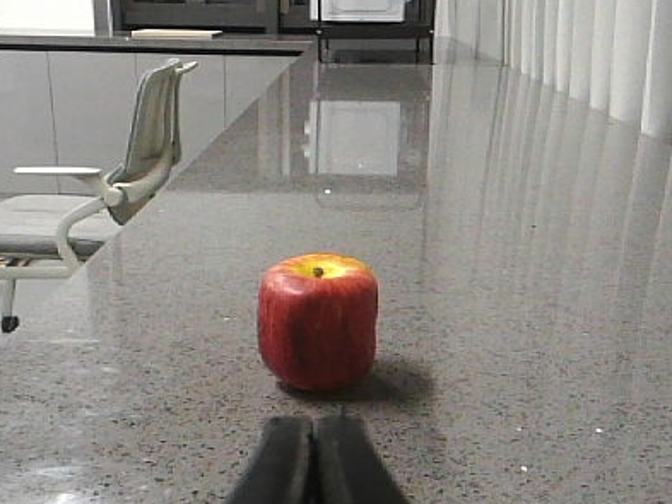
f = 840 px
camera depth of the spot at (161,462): 0.375 metres
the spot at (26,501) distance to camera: 0.343 metres
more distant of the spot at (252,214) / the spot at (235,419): The spot at (252,214)
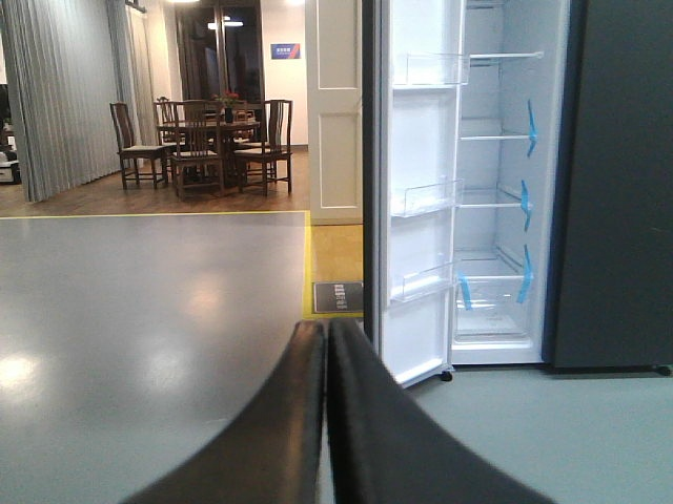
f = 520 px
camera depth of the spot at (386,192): 1.498 metres
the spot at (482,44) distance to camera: 1.853 metres
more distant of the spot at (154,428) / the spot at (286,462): The spot at (154,428)
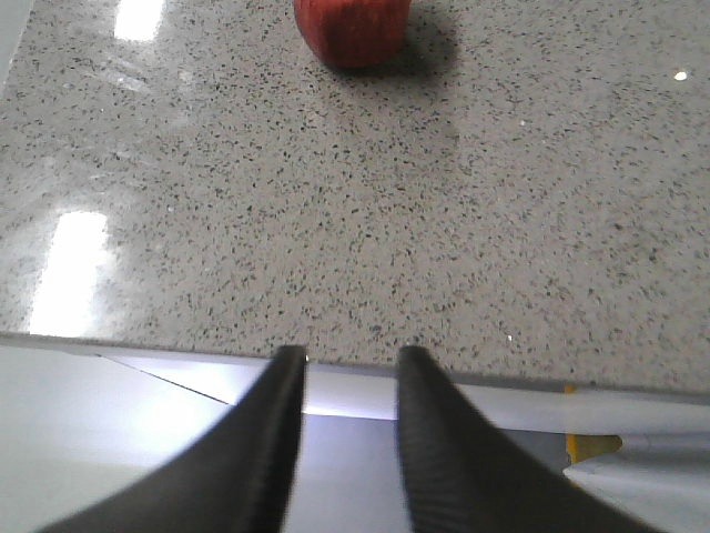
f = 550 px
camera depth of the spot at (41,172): 0.288 metres
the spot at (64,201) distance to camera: 0.283 metres
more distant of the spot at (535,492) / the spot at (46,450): The spot at (46,450)
